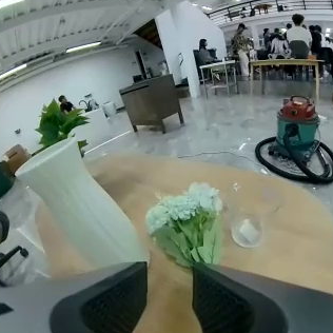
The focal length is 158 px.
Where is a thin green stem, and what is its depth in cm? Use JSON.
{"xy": [189, 217], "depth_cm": 22.9}
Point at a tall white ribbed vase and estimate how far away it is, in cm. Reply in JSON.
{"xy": [85, 201], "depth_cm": 16.5}
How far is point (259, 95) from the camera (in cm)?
284.4
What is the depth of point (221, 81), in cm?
366.7
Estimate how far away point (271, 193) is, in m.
0.319
